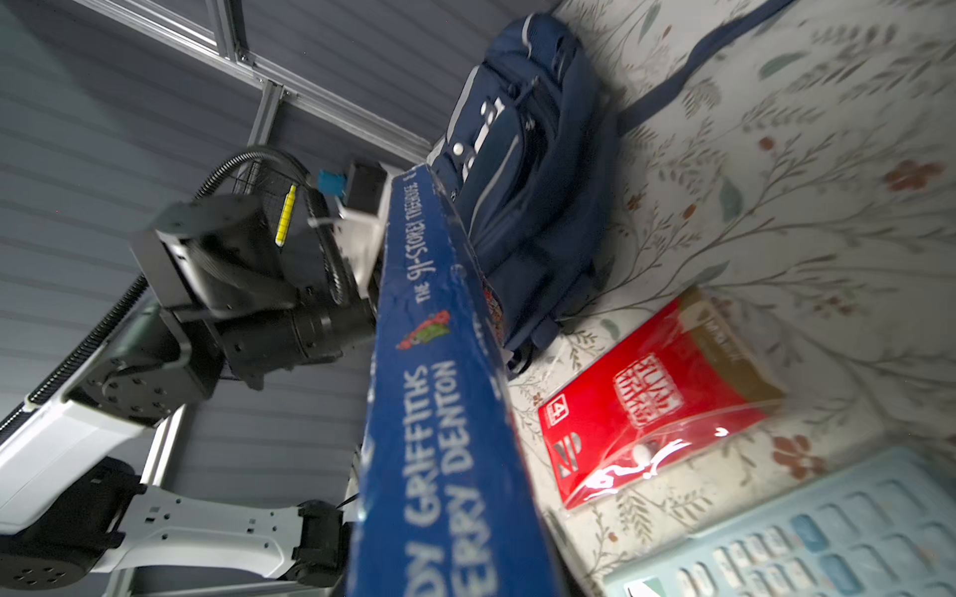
* **depth at the bag at (523, 164) (centimetres):** 32.2
* **the red packet at (678, 388) actual length (centimetres):** 16.0
